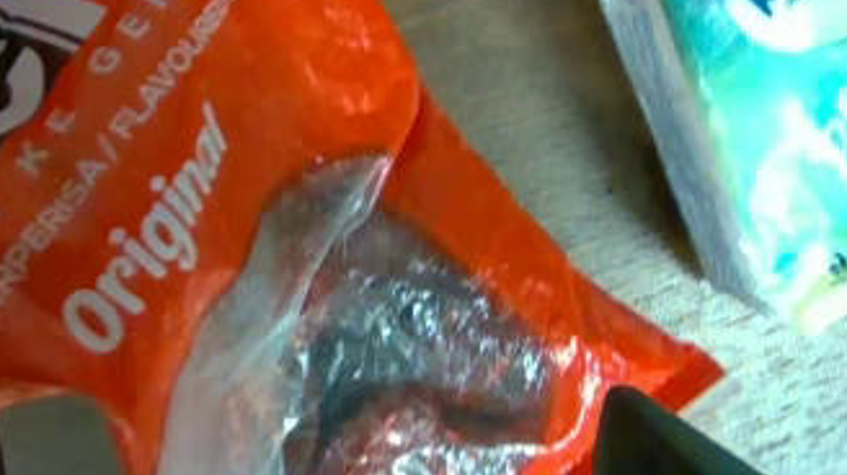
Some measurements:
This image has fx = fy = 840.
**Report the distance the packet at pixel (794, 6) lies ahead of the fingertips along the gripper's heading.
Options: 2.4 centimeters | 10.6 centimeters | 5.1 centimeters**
5.1 centimeters

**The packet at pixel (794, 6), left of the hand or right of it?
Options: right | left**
right

